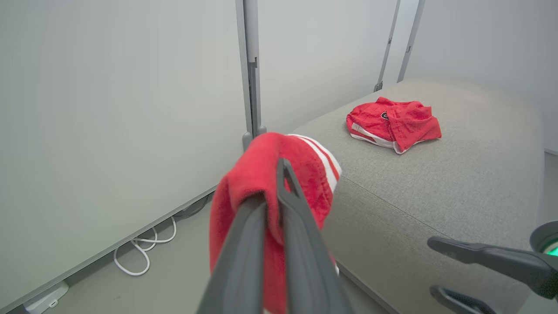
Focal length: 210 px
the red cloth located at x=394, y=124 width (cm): 17.9
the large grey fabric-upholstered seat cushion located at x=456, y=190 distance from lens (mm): 374
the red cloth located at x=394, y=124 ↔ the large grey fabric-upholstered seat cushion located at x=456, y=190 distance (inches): 6.6
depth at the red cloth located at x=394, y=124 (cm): 45.6
